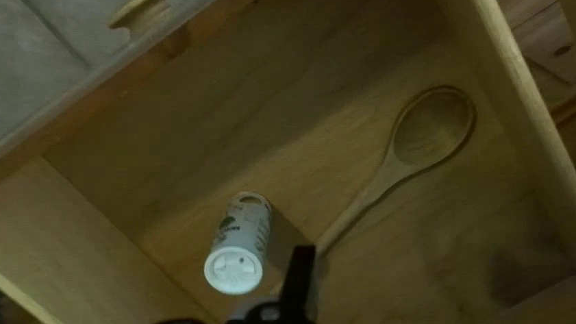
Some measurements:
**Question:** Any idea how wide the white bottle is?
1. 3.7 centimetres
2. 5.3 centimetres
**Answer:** 1.

